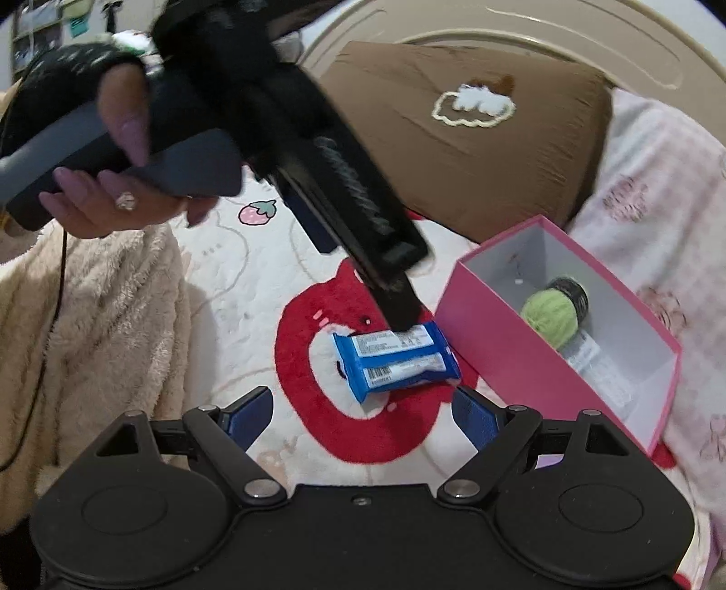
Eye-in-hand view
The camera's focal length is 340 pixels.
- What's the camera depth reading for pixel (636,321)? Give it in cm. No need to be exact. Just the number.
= 35
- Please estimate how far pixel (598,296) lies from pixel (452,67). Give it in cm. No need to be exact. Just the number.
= 47
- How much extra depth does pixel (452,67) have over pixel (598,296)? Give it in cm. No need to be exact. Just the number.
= 10
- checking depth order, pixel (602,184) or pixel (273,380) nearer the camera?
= pixel (273,380)
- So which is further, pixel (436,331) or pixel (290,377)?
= pixel (436,331)
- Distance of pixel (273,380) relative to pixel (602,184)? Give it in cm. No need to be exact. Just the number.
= 53
